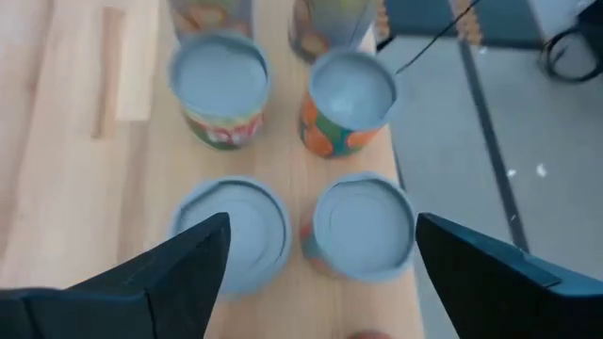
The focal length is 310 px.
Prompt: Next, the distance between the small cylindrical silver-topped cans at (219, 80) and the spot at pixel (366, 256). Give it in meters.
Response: 0.140 meters.

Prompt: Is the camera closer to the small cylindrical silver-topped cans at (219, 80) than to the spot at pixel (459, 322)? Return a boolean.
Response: False

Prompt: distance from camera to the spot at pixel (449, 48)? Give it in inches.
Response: 65.3 inches.

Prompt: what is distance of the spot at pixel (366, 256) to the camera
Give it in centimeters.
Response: 17.6 centimeters.

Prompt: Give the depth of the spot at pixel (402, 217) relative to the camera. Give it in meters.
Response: 0.185 meters.

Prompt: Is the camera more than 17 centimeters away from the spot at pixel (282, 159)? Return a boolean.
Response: True

